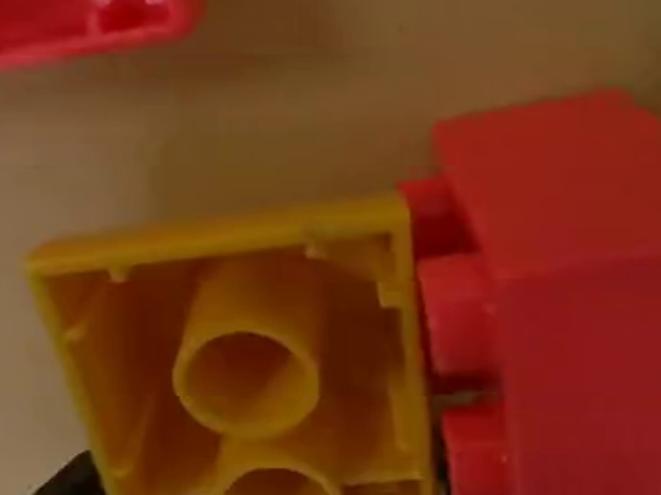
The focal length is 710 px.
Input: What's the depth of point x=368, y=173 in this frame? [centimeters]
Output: 7.8 cm
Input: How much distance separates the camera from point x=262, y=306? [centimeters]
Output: 6.1 cm
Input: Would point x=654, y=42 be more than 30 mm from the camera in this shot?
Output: yes
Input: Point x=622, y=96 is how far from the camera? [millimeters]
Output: 73 mm
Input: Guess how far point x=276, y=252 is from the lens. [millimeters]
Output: 65 mm
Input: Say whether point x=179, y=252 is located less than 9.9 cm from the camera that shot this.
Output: yes
